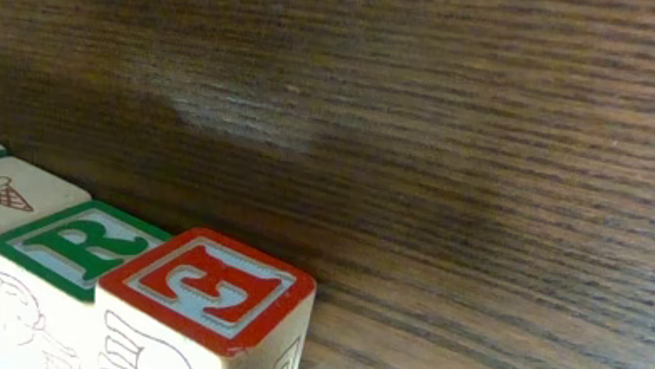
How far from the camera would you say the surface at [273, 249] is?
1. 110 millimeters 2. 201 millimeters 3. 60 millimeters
1
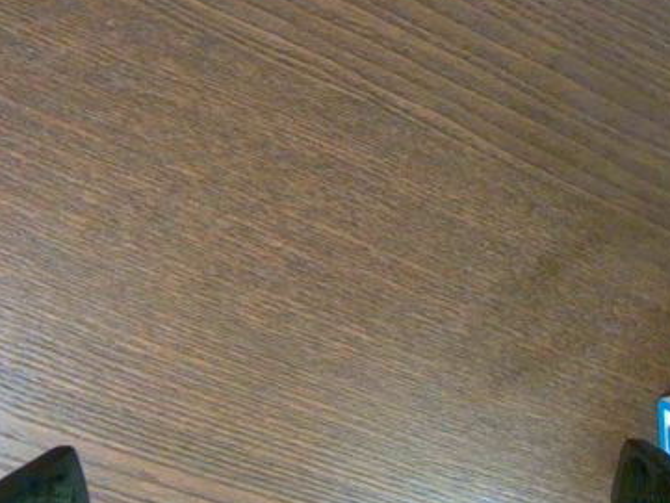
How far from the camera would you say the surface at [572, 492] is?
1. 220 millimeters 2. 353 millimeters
1
